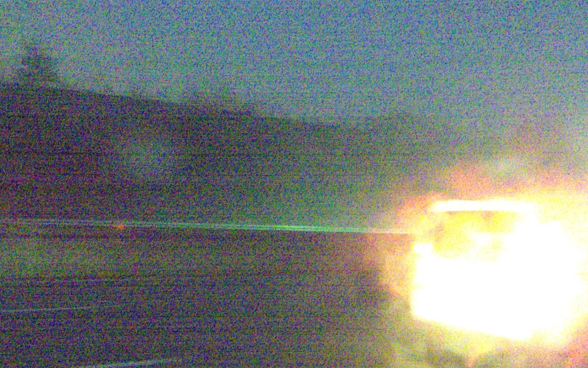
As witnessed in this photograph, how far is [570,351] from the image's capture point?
5.28 m

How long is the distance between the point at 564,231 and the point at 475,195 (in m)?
1.23

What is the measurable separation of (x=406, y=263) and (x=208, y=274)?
33.7 feet

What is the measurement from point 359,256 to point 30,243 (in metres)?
10.8

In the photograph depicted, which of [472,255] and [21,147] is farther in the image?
[21,147]

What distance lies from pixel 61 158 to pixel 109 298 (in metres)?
36.8

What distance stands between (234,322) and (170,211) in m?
35.3

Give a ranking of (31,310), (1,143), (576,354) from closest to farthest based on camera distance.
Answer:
1. (576,354)
2. (31,310)
3. (1,143)

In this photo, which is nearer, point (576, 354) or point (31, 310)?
point (576, 354)

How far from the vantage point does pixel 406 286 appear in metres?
4.42

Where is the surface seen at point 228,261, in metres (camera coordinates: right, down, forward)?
(-1.93, 2.19, 15.57)

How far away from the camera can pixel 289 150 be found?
5344 centimetres

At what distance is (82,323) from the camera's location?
7.11m

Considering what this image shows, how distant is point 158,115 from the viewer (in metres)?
49.9

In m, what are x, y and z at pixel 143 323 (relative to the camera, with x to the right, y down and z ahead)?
(-2.08, 1.83, 7.12)

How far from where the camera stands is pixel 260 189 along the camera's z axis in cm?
4789

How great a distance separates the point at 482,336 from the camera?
179 inches

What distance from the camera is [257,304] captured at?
30.4 ft

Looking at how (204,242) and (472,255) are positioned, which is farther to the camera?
(204,242)

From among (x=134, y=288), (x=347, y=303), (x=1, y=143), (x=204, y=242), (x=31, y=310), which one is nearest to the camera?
(x=347, y=303)

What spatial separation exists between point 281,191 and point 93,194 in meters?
16.9

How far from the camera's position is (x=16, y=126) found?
44.2 metres

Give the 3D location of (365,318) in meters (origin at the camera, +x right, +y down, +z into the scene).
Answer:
(0.62, 1.13, 4.66)
